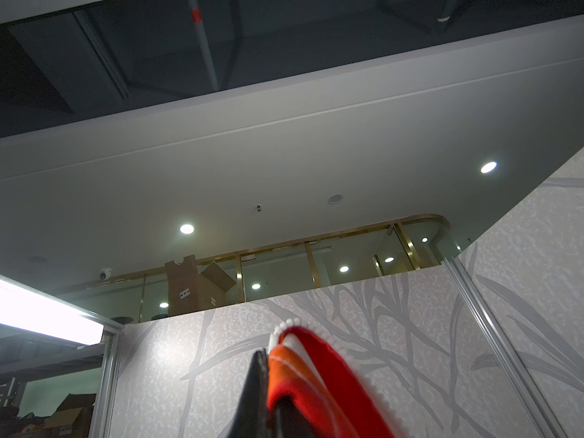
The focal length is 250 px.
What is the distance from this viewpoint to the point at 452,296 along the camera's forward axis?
75.5 centimetres

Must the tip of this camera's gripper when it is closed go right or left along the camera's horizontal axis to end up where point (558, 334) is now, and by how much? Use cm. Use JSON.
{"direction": "right", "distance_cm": 54.1}

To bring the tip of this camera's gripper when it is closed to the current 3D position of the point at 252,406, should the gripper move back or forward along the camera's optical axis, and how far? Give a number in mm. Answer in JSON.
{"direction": "back", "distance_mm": 28}

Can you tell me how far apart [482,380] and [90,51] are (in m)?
2.175

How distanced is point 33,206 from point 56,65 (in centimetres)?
93.2

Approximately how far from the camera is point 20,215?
5.305 ft

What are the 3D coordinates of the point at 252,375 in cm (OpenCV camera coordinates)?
(-1.3, 4.7, 7.8)

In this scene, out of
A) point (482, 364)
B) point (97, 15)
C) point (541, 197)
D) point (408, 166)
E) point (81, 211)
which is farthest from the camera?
point (408, 166)

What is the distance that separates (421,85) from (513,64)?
54.8cm

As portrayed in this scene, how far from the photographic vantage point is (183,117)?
1.376 m

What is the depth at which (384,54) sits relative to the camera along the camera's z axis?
163.4cm

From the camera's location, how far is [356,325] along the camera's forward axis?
2.335ft

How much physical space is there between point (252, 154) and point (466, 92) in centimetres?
143.4

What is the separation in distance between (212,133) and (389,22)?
4.895ft

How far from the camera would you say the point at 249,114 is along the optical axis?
1.463m

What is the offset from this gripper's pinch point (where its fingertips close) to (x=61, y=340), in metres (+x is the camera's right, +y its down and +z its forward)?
(-0.493, 0.198, 0.391)

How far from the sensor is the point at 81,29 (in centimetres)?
125.9

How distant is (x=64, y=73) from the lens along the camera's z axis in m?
1.347

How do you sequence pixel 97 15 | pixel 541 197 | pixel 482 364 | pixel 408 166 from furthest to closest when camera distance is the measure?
pixel 408 166 > pixel 97 15 > pixel 482 364 > pixel 541 197

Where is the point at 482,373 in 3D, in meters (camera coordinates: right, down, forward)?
(0.463, 0.357, 0.658)

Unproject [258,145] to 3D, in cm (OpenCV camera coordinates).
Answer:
(-23.3, -46.1, 164.5)

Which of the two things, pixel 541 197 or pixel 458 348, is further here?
pixel 458 348

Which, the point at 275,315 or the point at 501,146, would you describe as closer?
the point at 275,315

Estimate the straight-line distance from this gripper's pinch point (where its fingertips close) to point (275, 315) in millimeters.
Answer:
666

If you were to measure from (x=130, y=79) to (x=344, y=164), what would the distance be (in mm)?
1697

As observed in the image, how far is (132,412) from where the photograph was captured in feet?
1.958

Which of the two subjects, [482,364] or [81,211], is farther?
[81,211]
